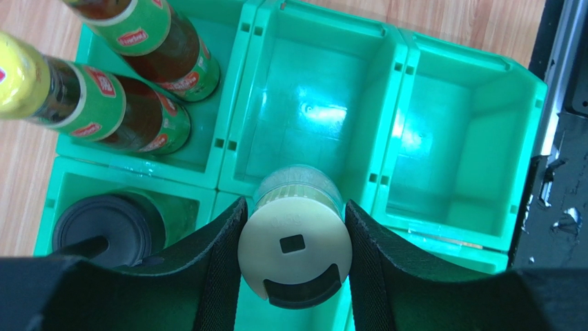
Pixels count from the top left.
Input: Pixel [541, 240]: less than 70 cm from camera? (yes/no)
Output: Yes.
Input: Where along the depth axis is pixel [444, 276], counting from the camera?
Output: 6.1 cm.
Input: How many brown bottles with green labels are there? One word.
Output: Two
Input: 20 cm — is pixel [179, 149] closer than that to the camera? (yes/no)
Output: No.
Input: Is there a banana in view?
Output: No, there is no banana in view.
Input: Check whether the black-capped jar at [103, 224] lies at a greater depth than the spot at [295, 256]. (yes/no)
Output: Yes.
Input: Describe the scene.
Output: A gripper with dark fingers holds a container with a pale round top over a green divided bin. Two brown bottles with green labels sit in one compartment, and a container with a black lid sits in another. The bin rests on a wood-look surface, with dark equipment at the right edge.
